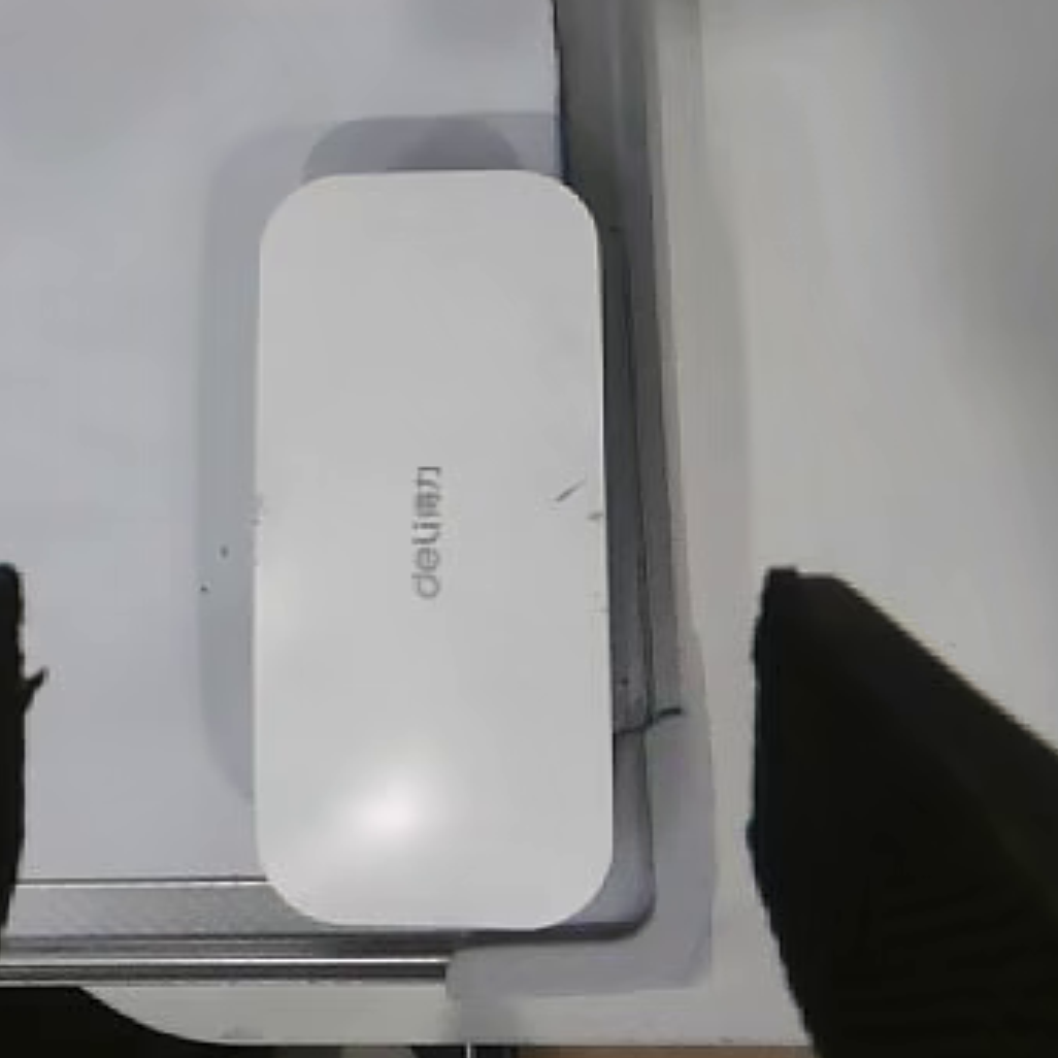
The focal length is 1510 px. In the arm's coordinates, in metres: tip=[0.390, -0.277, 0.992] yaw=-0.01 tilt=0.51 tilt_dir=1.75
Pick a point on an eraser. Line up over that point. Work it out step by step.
Eraser: at (425, 552)
Spot straight below the gripper: (447, 564)
Offset right in the image ≈ -0.004 m
Offset up in the image ≈ 0.002 m
Image right, in the arm's axes = (cos(yaw), sin(yaw)) = (cos(-0.01), sin(-0.01)) = (1.000, -0.010)
Image up, in the arm's axes = (-sin(yaw), cos(yaw)) = (0.010, 1.000)
Move = offset right * image right + offset up * image up = -0.004 * (1.000, -0.010) + 0.002 * (0.010, 1.000) = (-0.004, 0.002) m
Goal = tip + move = (0.390, -0.277) + (-0.004, 0.002) = (0.386, -0.275) m
Length of the move = sqrt((-0.004)^2 + 0.002^2) = 0.004 m
Lined up before the move (within 0.02 m)? 0.004 < 0.02, so yes
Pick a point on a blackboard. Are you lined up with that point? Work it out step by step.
Blackboard: at (434, 357)
Spot straight below the gripper: (447, 564)
Offset right in the image ≈ -0.002 m
Offset up in the image ≈ 0.036 m
Image right, in the arm's axes = (cos(yaw), sin(yaw)) = (cos(-0.01), sin(-0.01)) = (1.000, -0.010)
Image up, in the arm's axes = (-sin(yaw), cos(yaw)) = (0.010, 1.000)
Move = offset right * image right + offset up * image up = -0.002 * (1.000, -0.010) + 0.036 * (0.010, 1.000) = (-0.002, 0.036) m
Goal = tip + move = (0.390, -0.277) + (-0.002, 0.036) = (0.388, -0.241) m
Length of the move = sqrt((-0.002)^2 + 0.036^2) = 0.036 m
Lined up (within 0.02 m)? 0.036 >= 0.02, so no
